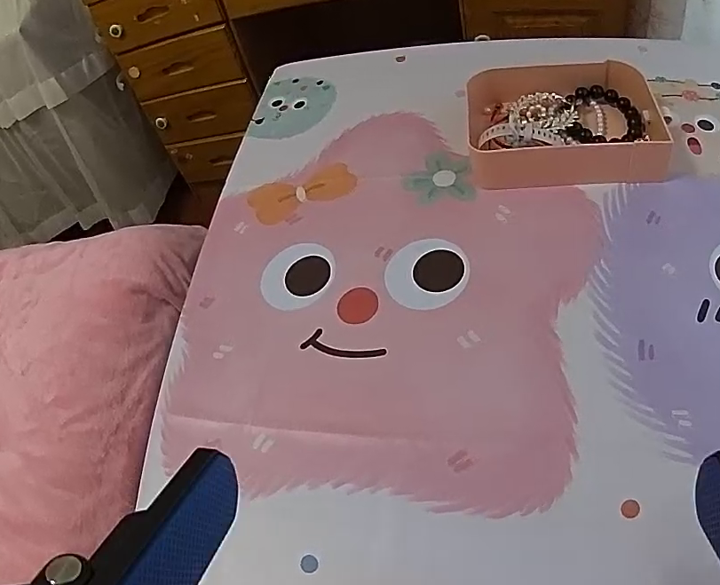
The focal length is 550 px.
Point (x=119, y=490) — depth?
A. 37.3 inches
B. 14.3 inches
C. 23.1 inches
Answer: C. 23.1 inches
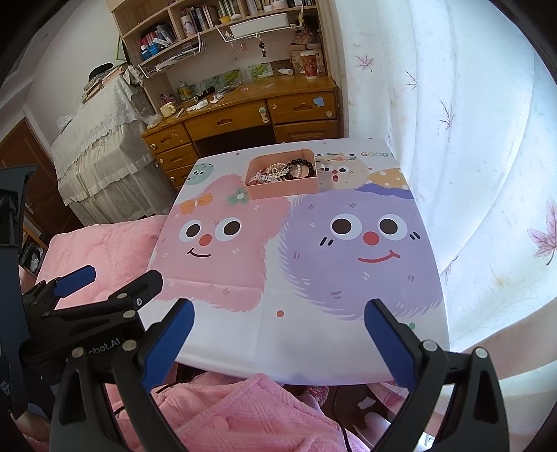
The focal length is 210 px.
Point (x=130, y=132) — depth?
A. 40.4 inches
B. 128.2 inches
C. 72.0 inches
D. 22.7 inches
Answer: A. 40.4 inches
